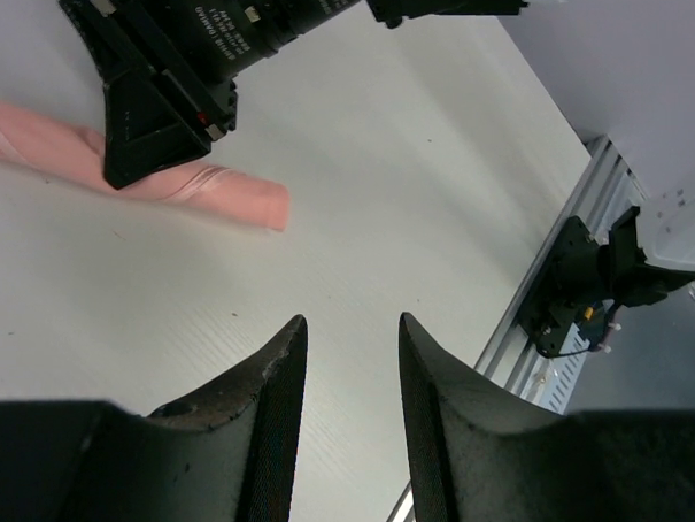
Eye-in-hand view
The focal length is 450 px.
Measured in 3D, the distance from the spot at (497,215) to the spot at (431,43) is 22.0 centimeters.
Measured in 3D, the distance from the spot at (628,161) to the spot at (273,25) is 69.7 centimeters.
Measured in 3D, the distance from the spot at (169,256) to the spot at (551,205) is 48.2 centimeters.
Along the camera's viewing axis, the spot at (208,170) is 32.5 centimeters out.
The distance from the camera to the spot at (169,256) comes out to 32.4 centimeters.
In this image, the depth of the spot at (273,25) is roughly 23.5 centimeters.
The distance from the camera to the spot at (551,205) is 58.7 centimeters.
For the spot at (497,215) versus the spot at (628,161), closer to the camera is the spot at (497,215).
